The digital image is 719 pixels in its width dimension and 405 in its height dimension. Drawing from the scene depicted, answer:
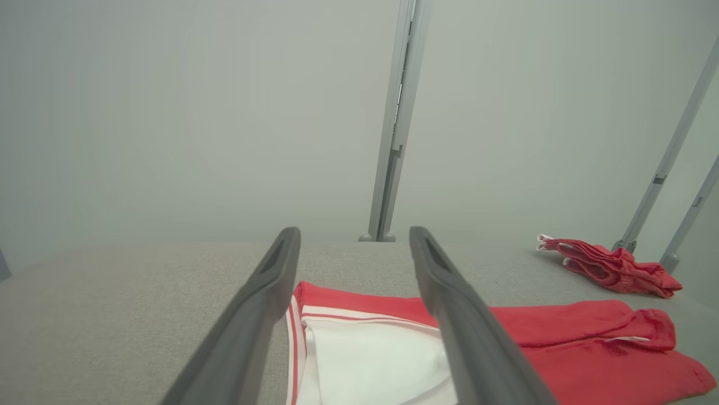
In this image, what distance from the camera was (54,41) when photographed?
0.451m

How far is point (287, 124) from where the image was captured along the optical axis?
610 millimetres

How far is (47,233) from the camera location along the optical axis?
1.952ft

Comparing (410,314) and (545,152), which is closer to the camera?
(410,314)

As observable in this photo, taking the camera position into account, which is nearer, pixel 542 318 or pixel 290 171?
pixel 542 318

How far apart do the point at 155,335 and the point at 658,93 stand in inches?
48.64

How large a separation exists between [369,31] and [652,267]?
64.1 centimetres

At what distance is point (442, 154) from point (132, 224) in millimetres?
765

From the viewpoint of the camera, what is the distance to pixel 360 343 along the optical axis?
24.4 centimetres

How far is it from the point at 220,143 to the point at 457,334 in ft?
2.091

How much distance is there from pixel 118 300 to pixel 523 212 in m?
0.940

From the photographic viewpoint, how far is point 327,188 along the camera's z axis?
27.17 inches

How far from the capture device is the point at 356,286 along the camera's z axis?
0.356 m

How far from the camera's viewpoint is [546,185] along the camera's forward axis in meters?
0.808

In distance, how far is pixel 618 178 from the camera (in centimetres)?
83.5

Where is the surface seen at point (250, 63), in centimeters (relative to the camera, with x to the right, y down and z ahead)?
(-20.9, -26.3, 54.5)

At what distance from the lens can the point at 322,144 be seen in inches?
25.37

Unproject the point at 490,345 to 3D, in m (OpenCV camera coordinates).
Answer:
(0.030, 0.034, 0.062)

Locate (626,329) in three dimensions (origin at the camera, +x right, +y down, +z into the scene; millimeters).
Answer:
(311, 152, 302)

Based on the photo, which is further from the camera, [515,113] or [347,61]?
[515,113]

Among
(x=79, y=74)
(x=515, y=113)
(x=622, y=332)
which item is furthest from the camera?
(x=515, y=113)

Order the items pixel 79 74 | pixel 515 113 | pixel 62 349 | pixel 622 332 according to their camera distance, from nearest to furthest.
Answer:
pixel 62 349
pixel 622 332
pixel 79 74
pixel 515 113

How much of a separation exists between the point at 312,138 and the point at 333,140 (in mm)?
49
